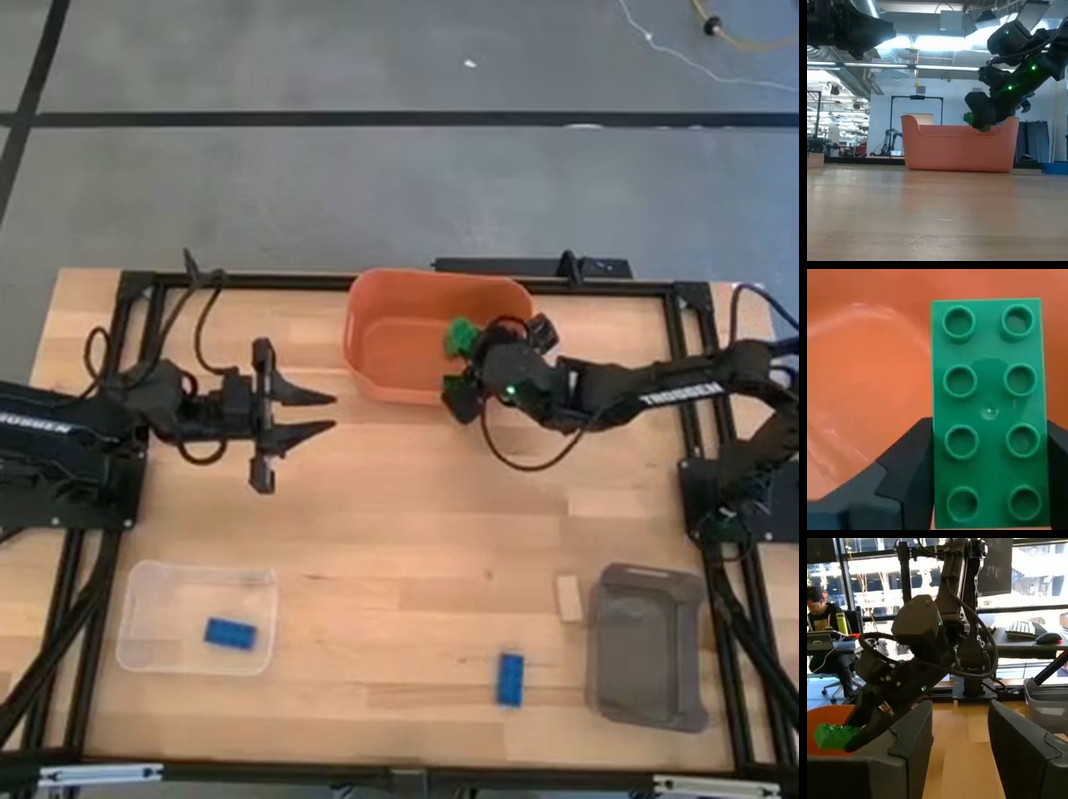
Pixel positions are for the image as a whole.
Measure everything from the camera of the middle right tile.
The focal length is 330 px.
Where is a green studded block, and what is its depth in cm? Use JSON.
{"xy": [988, 398], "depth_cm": 9.6}
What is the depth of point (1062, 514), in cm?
7.6
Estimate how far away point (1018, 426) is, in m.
0.092
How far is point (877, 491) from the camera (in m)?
0.064
